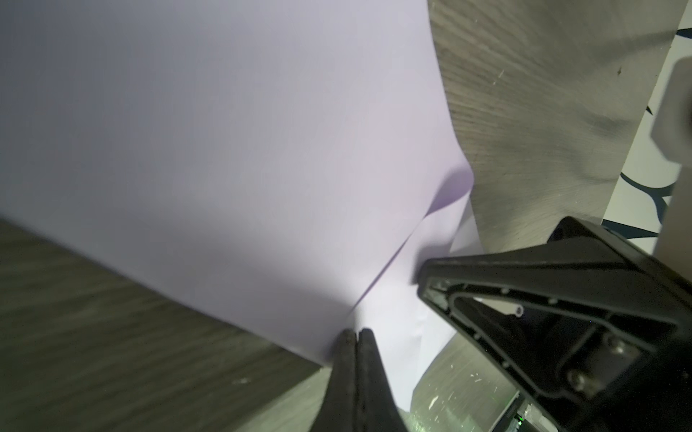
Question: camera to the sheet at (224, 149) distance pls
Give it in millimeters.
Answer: 53 millimeters.

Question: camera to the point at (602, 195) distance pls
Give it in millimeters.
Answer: 377 millimeters.

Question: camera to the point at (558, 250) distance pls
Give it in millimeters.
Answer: 99 millimeters.

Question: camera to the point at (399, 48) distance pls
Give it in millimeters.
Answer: 72 millimeters.

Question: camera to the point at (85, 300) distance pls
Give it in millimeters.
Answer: 47 millimeters.

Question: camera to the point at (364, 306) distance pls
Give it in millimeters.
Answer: 99 millimeters.

